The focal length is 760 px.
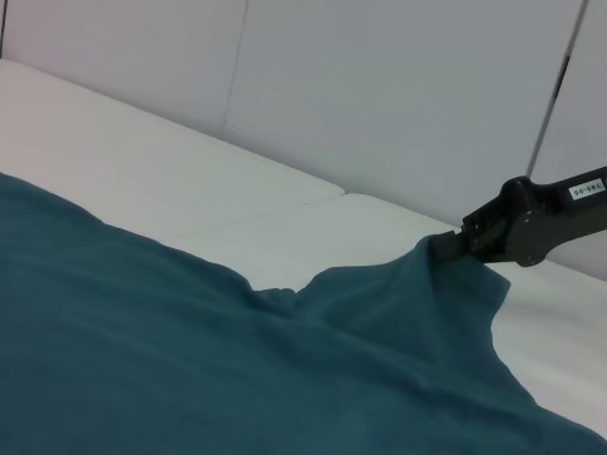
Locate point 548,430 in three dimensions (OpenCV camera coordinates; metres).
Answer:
(0.134, 0.111, 0.421)

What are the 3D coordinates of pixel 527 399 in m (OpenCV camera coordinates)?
(0.136, 0.105, 0.468)

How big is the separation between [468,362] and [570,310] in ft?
0.749

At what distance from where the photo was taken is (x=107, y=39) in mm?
1049

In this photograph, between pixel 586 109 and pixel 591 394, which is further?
pixel 586 109

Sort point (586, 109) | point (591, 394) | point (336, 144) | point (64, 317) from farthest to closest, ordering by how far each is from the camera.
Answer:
point (336, 144), point (586, 109), point (591, 394), point (64, 317)

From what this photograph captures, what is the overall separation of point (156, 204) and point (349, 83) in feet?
1.051

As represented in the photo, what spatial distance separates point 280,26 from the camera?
3.016ft

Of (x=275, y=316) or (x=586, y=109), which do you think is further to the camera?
(x=586, y=109)

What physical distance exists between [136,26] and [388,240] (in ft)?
1.638

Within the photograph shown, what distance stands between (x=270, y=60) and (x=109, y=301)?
530 mm

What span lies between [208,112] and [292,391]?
63.3cm

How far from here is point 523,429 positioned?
422mm

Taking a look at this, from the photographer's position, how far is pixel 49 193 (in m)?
0.612

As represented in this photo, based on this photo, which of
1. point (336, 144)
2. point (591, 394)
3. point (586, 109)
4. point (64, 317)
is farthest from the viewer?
point (336, 144)

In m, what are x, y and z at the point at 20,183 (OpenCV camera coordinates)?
(-0.226, -0.035, 0.619)

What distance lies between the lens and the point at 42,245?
1.748 feet

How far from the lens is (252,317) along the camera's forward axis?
1.560ft

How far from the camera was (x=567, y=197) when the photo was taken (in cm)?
53.9

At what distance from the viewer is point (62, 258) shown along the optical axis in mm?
517

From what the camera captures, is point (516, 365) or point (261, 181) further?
point (261, 181)

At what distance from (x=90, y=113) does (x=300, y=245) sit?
0.410m

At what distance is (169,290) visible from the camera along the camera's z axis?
50.6cm
